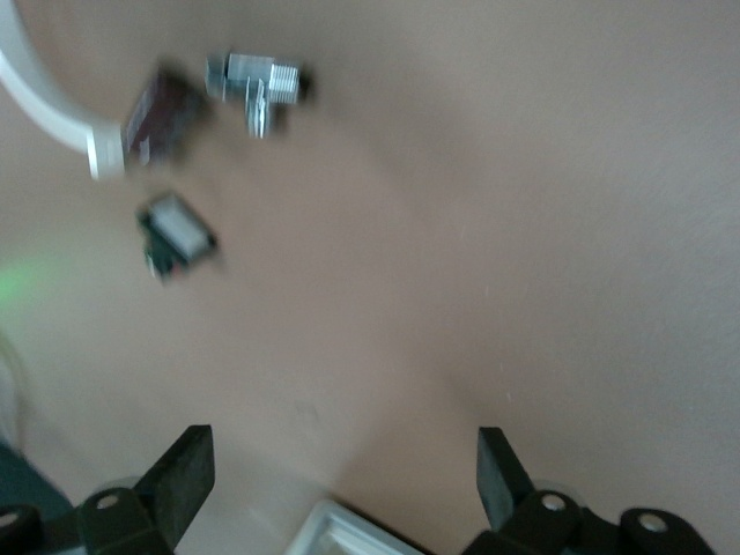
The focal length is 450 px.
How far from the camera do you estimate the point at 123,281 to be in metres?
0.391

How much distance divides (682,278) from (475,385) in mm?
145

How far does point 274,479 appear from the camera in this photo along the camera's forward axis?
1.487 feet

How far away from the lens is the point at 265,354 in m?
0.375

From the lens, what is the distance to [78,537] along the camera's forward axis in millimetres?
96

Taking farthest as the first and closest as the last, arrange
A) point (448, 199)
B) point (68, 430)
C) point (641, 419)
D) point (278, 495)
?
point (68, 430) → point (278, 495) → point (641, 419) → point (448, 199)

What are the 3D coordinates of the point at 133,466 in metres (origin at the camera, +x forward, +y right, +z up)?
(0.534, -0.289, -0.222)

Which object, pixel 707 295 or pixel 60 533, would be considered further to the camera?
pixel 707 295

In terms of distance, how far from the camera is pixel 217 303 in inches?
14.41

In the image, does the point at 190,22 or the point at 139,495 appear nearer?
the point at 139,495

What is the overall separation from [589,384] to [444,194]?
0.156 metres

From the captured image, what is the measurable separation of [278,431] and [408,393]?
0.147 metres

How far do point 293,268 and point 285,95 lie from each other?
0.394 ft

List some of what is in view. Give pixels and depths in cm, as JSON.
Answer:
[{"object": "metal fitting", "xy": [257, 83], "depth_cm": 25.0}]

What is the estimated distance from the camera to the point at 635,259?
0.811ft

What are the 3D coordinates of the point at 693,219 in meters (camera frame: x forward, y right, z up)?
(0.229, 0.165, 0.033)

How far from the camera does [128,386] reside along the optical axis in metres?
0.462

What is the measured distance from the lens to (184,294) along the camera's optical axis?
37.4 cm
